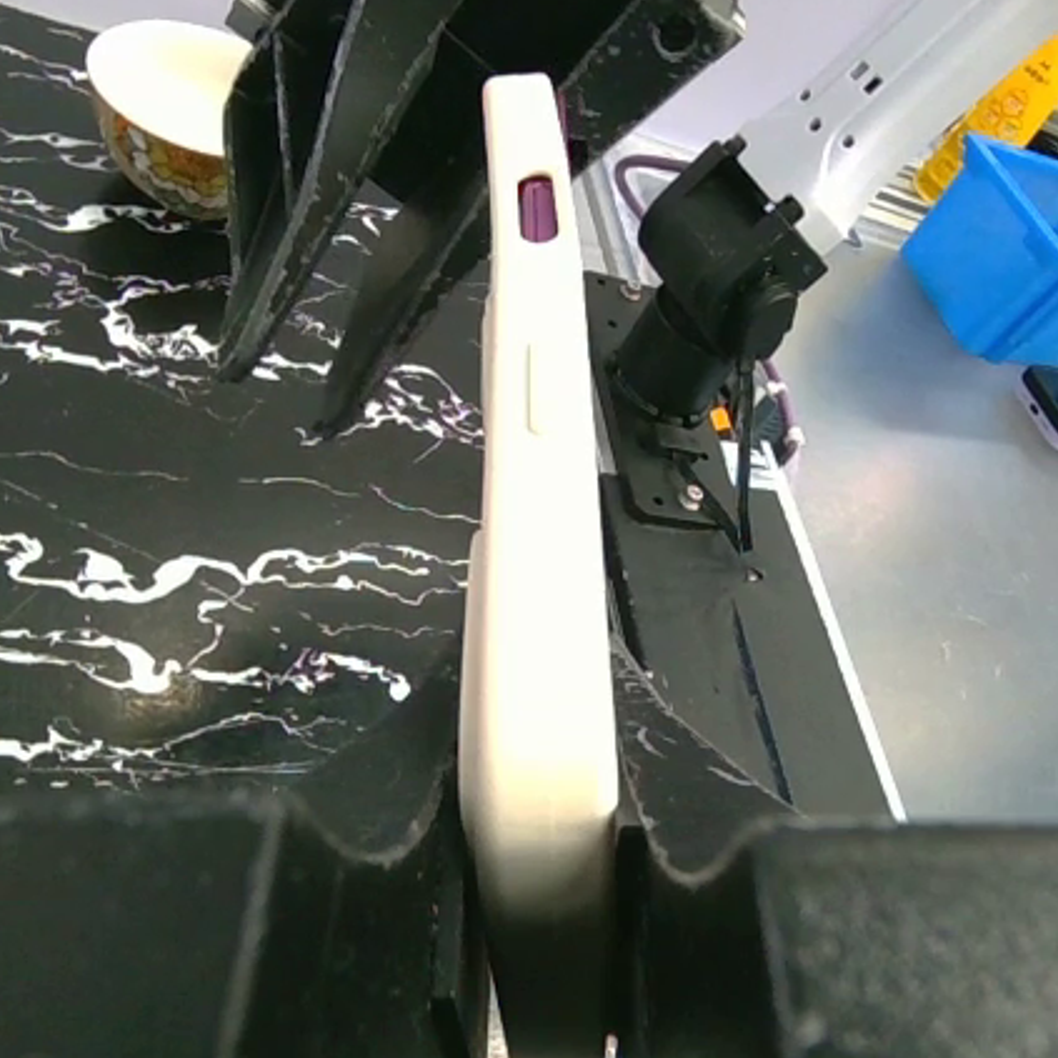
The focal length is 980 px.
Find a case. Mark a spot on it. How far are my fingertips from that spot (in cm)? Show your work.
Where the fingertips would meet: pixel (548, 656), depth ≈ 14.9 cm
Case: pixel (539, 546), depth ≈ 9.4 cm
Ahead = object depth - fingertip depth = 9.4 - 14.9 = -5.5 cm
Right of the fingertips ≈ 0.0 cm
Down from the fingertips ≈ -1.8 cm
Distance = √(ahead² + right² + down²) = √((-5.5)² + 0.0² + (-1.8)²) = 5.8 cm
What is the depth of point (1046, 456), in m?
0.759
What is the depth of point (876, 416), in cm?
69.1
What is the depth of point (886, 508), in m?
0.630
